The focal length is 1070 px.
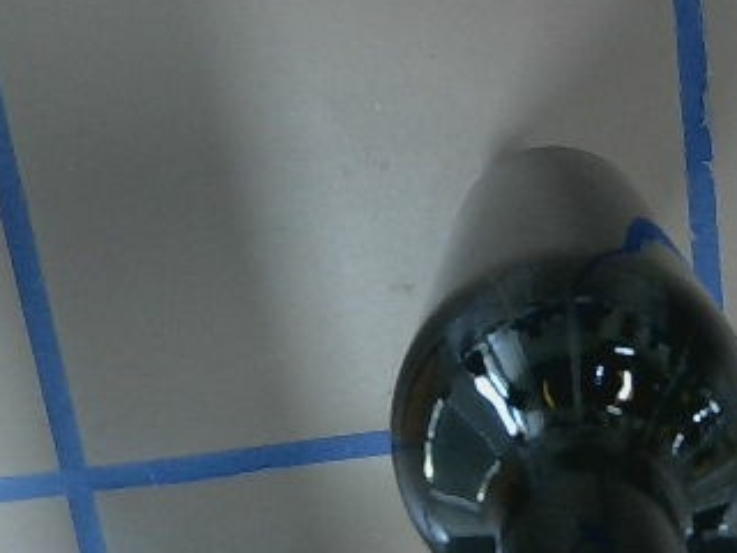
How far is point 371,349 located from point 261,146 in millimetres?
83

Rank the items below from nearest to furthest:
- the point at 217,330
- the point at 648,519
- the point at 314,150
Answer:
1. the point at 648,519
2. the point at 314,150
3. the point at 217,330

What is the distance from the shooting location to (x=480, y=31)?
1.169 ft

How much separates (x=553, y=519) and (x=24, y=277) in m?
0.291

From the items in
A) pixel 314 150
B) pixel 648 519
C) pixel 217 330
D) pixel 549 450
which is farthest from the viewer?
pixel 217 330

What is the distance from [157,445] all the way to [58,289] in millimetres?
68

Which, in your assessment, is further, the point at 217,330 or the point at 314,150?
the point at 217,330

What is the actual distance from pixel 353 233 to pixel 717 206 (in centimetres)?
12.9

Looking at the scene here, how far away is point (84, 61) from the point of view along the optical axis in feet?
1.234

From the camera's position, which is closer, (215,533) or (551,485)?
(551,485)

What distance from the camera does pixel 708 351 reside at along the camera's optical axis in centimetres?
19.7

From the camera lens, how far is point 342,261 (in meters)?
0.387

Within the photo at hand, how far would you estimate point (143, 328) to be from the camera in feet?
1.323

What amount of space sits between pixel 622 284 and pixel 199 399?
23.8 centimetres

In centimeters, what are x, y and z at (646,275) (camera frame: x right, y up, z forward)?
(5.4, 0.0, 20.7)

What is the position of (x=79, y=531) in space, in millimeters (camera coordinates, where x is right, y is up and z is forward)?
(-108, -96, 431)

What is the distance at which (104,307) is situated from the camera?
0.403m

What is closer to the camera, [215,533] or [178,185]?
[178,185]

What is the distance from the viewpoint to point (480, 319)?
0.200 m

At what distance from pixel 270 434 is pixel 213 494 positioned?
3.3 cm

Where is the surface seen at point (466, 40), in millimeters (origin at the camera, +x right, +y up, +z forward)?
(33, 80, 358)

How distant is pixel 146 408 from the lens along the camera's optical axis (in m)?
0.413

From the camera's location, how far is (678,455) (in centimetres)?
18.4
